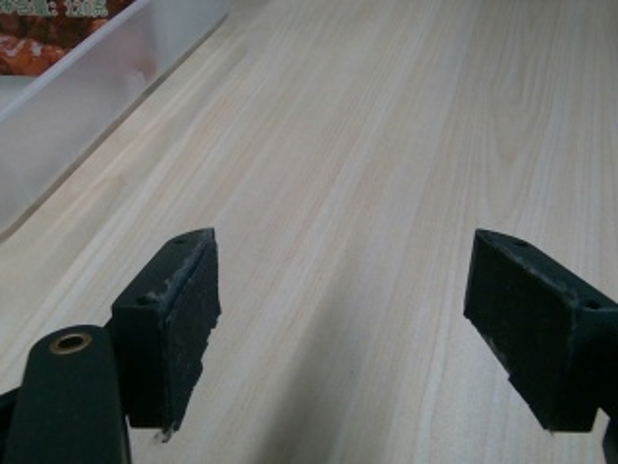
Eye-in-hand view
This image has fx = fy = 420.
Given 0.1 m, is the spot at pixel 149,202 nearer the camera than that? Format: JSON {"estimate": false}
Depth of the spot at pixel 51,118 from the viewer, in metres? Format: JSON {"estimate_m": 0.157}
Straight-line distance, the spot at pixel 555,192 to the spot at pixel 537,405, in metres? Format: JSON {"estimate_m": 0.170}
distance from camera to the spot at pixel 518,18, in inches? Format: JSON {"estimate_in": 12.1}
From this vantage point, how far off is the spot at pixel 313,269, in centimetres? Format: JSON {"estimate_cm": 17.5}
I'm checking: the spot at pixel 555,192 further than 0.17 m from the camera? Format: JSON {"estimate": true}
